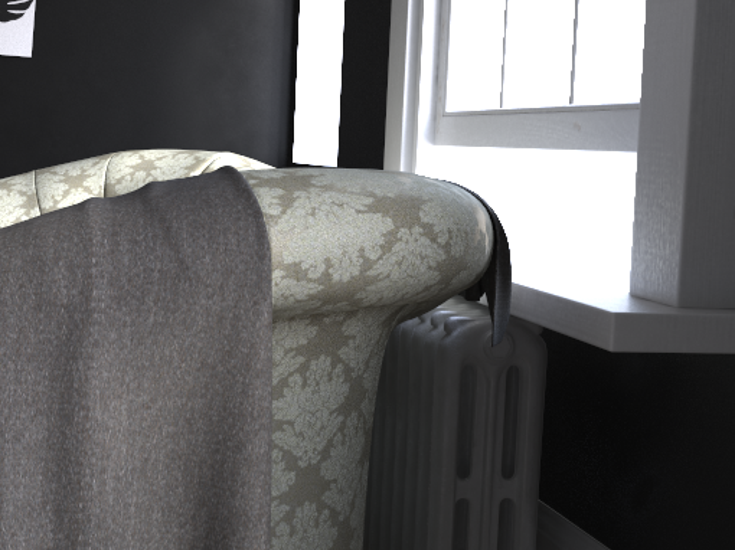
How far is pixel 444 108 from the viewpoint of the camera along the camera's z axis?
12.4 feet

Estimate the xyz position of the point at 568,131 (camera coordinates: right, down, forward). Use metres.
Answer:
(0.45, -0.33, 2.94)

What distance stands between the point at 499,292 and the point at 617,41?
81 cm

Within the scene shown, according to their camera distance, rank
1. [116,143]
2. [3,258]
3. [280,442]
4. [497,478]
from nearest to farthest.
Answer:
[3,258]
[280,442]
[497,478]
[116,143]

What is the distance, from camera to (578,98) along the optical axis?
296 centimetres

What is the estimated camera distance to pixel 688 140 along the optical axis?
2285 millimetres

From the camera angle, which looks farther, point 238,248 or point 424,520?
point 424,520

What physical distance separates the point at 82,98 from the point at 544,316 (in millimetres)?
3786

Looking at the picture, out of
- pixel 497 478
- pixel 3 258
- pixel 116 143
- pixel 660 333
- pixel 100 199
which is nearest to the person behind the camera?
pixel 3 258

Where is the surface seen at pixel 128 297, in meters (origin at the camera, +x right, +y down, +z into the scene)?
(-0.31, 0.03, 1.63)

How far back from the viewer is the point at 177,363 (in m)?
1.67

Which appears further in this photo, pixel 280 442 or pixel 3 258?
pixel 280 442

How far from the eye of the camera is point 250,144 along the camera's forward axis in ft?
19.7

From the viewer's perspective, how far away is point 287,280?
67.7 inches

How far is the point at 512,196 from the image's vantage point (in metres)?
4.07

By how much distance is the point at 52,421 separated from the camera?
1.60 metres

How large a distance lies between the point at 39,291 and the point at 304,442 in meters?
0.58

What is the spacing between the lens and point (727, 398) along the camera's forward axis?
2.42 meters

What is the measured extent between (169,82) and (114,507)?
4.43 meters

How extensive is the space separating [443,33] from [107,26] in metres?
2.47

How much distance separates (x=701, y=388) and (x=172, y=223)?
49.3 inches

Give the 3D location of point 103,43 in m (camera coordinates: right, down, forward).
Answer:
(-1.22, -1.07, 5.76)

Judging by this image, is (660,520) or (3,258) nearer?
(3,258)
